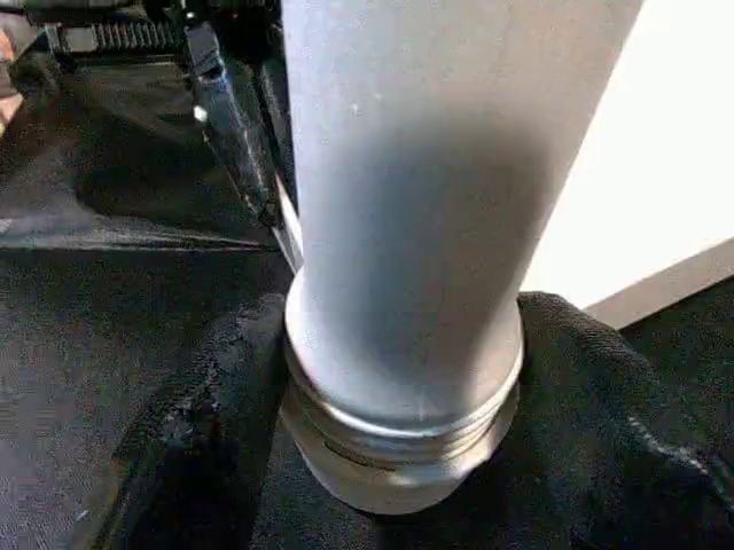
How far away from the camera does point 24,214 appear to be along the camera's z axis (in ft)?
0.654

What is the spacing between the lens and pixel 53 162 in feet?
0.725

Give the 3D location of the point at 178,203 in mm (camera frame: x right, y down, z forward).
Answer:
(-86, -35, 205)

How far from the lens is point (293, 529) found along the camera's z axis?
4.90 inches

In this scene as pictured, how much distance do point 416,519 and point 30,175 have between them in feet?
0.751

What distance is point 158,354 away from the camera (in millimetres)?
155

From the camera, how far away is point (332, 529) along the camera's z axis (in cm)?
12.4

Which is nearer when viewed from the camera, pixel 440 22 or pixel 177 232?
pixel 440 22

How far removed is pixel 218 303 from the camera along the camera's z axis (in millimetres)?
170

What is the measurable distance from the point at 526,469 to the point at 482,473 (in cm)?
1.4

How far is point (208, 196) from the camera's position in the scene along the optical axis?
20.9cm

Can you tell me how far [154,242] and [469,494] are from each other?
15.5 cm

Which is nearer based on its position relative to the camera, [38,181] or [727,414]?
[727,414]

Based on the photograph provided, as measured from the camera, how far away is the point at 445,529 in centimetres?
12.4

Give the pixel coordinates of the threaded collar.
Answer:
[396,453]

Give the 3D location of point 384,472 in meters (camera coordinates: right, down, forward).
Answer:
(0.003, 0.037, 0.086)

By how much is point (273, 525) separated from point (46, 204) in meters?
0.176
